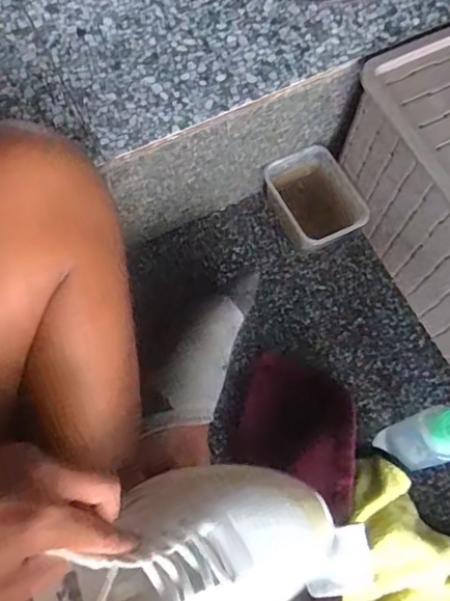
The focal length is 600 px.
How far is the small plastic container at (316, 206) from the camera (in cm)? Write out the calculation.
Edges: (291, 154), (337, 242)
Real span ≈ 11.0 cm
Span in the image = √((337 − 291)² + (242 − 154)²) = 99 px
Depth = focal length × real span ÷ span in the image = 600 × 11.0 ÷ 99 = 66.7 cm
